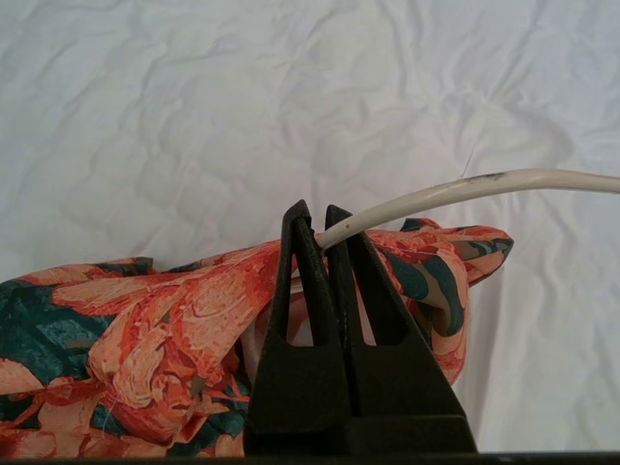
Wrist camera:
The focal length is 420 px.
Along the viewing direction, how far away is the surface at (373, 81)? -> 538 mm
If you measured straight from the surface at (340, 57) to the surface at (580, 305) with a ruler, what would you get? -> 407 mm
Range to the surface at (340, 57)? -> 550 mm
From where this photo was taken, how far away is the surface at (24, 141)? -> 524 mm
